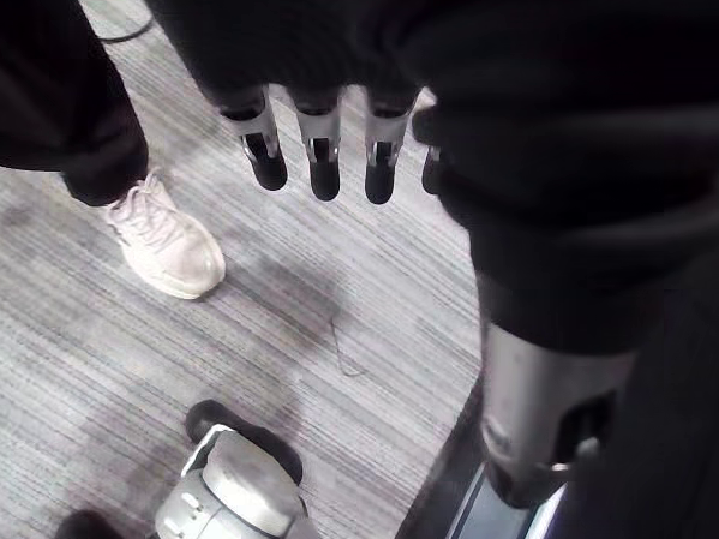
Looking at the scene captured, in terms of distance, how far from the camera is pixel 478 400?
607 millimetres

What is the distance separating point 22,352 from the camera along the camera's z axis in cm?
48.0

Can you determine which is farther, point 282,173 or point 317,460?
point 317,460

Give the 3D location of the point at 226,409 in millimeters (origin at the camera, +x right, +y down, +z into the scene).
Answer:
(-190, 200, 519)

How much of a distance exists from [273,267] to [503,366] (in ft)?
1.725

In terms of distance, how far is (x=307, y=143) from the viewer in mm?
165

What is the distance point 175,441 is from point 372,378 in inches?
11.39

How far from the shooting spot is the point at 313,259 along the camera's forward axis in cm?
59.9

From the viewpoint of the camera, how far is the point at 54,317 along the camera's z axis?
1.631ft

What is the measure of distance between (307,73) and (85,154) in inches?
14.55

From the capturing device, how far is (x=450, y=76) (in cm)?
6.1

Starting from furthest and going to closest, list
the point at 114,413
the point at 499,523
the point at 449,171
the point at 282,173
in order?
the point at 114,413 → the point at 499,523 → the point at 282,173 → the point at 449,171

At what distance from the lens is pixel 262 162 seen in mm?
160

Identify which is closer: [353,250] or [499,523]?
[499,523]

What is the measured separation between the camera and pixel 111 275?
20.60 inches

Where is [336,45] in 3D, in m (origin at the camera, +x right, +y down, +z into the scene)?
(-0.004, -0.042, 0.070)

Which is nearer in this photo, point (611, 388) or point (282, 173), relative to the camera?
point (611, 388)

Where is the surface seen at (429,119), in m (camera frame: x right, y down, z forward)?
(0.014, -0.029, 0.071)

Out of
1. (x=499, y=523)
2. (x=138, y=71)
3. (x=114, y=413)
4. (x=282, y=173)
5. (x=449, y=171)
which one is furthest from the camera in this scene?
(x=138, y=71)

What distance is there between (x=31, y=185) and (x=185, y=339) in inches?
11.83

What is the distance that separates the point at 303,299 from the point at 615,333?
53.0cm

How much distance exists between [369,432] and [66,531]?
395mm

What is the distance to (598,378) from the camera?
7.5cm
